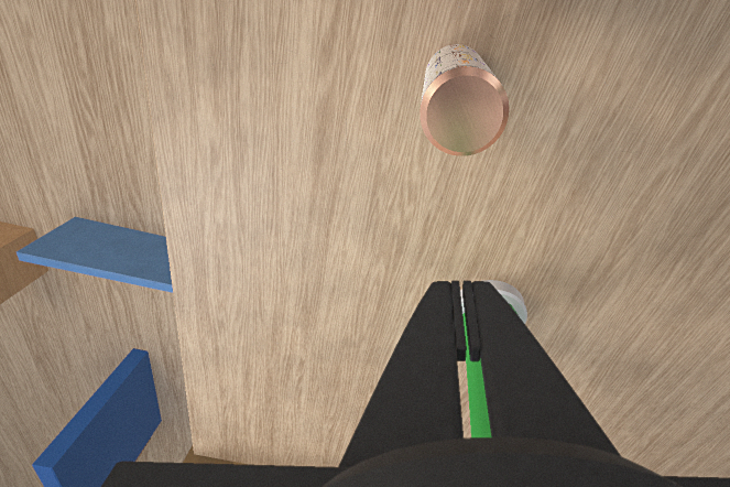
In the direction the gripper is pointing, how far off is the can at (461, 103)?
13.5 cm

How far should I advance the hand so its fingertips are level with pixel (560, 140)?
26.5 cm

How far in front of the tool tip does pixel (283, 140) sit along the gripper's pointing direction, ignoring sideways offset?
27.1 cm

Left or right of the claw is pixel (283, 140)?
Left

